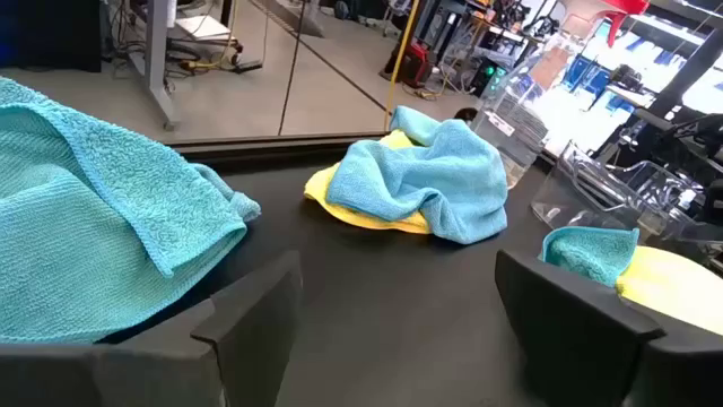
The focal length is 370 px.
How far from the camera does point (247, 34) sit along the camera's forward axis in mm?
3230

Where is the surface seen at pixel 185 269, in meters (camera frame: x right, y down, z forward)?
(-0.105, 0.037, 0.214)

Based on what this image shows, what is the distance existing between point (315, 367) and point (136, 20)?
2617 mm

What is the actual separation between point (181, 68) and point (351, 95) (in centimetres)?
133.2

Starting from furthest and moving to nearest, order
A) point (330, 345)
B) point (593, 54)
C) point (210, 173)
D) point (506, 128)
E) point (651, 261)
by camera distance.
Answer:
point (593, 54) → point (506, 128) → point (651, 261) → point (210, 173) → point (330, 345)

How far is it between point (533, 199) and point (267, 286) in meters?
0.540

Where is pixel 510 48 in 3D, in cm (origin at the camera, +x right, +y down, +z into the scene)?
(149.4, -163.6, 373.4)

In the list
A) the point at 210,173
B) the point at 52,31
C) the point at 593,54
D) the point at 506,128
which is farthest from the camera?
the point at 593,54

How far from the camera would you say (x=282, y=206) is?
1.076 ft

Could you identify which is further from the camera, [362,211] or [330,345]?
[362,211]

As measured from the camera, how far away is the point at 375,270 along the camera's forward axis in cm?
30.9

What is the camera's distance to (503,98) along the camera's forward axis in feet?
1.657

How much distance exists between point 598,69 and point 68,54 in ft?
14.411

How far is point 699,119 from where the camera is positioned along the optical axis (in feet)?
2.248

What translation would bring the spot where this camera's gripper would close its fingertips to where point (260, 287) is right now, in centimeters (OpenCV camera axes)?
(-3.3, -0.2, -3.0)

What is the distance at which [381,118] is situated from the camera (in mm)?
2942

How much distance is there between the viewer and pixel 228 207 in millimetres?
241

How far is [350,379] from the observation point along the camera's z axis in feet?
0.735

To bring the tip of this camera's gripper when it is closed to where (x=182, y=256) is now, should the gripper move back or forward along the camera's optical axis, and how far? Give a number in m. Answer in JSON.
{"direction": "forward", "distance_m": 0.097}

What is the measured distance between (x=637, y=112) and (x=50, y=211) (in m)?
1.200

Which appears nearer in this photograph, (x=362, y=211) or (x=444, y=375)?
(x=444, y=375)

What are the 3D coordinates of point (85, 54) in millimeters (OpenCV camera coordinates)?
(-1401, -764, 1815)

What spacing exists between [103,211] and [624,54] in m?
4.744

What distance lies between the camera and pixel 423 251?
1.171ft

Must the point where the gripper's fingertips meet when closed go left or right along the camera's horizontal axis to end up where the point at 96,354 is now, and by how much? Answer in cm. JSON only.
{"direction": "left", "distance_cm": 3.8}

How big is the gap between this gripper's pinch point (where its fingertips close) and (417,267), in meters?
0.231

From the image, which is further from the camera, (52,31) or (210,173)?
(52,31)
